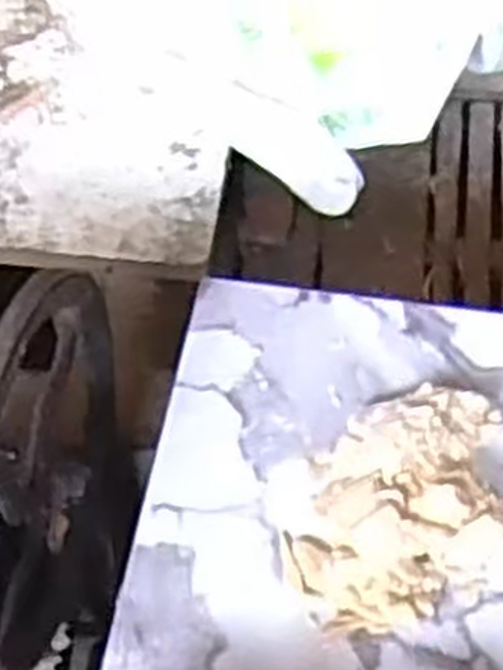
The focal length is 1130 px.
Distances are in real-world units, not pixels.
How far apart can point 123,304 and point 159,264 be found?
0.054m

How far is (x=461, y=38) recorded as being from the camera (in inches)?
43.82

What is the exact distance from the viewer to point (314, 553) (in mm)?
664

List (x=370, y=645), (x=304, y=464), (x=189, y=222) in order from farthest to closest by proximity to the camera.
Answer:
(x=189, y=222), (x=304, y=464), (x=370, y=645)

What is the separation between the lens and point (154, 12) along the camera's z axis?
1.177 meters

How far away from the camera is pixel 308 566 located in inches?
25.99

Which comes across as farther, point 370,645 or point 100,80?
point 100,80

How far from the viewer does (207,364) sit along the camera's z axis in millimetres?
751

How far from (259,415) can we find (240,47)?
53.1 cm

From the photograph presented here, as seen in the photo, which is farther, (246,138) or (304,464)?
(246,138)

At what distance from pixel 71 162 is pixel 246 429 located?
1.682ft

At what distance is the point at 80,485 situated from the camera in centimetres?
69.4

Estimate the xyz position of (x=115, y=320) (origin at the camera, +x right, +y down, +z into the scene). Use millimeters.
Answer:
(-129, -13, 1101)

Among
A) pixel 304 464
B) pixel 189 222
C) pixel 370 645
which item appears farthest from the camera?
pixel 189 222

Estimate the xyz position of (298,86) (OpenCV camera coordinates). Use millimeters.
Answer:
(46, -238, 1105)

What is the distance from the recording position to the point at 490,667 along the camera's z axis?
2.047ft

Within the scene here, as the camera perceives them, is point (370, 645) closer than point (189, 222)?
Yes

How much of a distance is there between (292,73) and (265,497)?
0.551 metres

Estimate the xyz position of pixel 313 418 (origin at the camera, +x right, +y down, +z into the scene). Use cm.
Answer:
(4.0, 5.4, 72.0)

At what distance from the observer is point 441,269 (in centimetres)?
127.7

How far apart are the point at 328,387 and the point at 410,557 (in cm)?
13.8

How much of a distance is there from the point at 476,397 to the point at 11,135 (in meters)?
0.638

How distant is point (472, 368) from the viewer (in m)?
0.739
